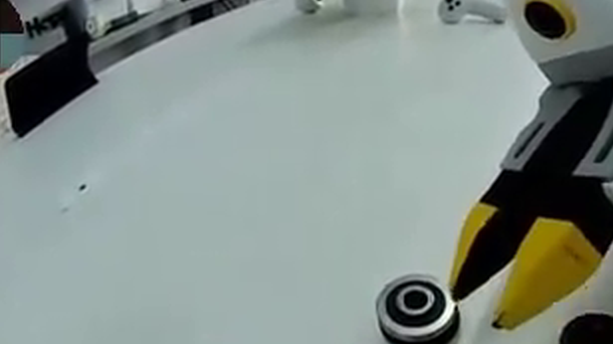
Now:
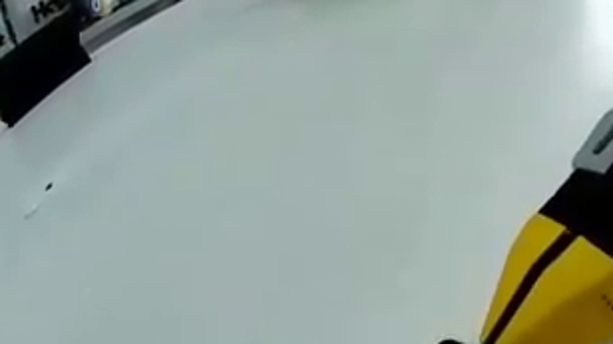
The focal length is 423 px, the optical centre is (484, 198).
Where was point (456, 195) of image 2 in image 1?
[421, 195]
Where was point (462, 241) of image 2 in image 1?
[424, 223]
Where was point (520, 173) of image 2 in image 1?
[467, 181]
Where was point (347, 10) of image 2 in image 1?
[335, 53]
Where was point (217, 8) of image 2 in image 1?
[217, 42]
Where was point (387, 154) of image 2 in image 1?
[372, 167]
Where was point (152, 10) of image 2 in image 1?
[141, 36]
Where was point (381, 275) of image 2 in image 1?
[369, 243]
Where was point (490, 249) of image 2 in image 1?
[443, 228]
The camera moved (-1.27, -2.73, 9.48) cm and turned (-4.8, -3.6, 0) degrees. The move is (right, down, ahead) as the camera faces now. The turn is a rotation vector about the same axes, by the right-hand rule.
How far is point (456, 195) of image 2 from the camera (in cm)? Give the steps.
Match in image 1: (421, 195)
Lens distortion: small
Corrected for the turn = (421, 195) rotated by (4.8, 3.6, 0) degrees = (448, 160)
Parallax in y = 160 - 195 = -35 px
Pixels from centre = 160 - 198 = -38 px
Depth = (focal length * move down - pixels from centre * move ahead) / parallax = (423 * (-2.73) - (-38) * 9.48) / (-35) = (-1154.79 - (-360.24)) / (-35) = -794.55 / (-35) = 22.7 cm
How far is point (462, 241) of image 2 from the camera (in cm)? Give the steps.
Match in image 1: (424, 223)
Lens distortion: small
Corrected for the turn = (424, 223) rotated by (4.8, 3.6, 0) degrees = (451, 187)
Parallax in y = 187 - 241 = -54 px
Pixels from centre = 187 - 198 = -11 px
Depth = (focal length * move down - pixels from centre * move ahead) / parallax = (423 * (-2.73) - (-11) * 9.48) / (-54) = (-1154.79 - (-104.28)) / (-54) = -1050.51 / (-54) = 19.5 cm
